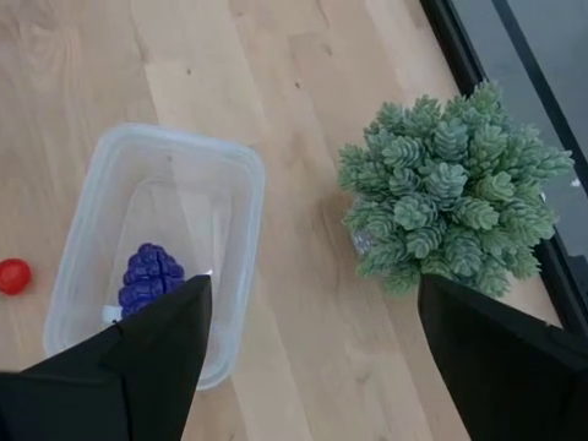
**Work out how far the point at [504, 324] is from the camera's viewpoint. In centimetres, please. Answer in JSON.**
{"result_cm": 7.5}

**Compute the depth of the point at [17, 66] in camera coordinates. In centimetres, please. Answer in JSON.**
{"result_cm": 32.5}

**In this picture, how far from the camera is the point at [222, 159]? In centimetres, please. Answer in JSON.**
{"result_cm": 30.1}

**Compared with the point at [86, 273], is the point at [286, 248] farther from the camera? Answer in JSON.**
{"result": true}

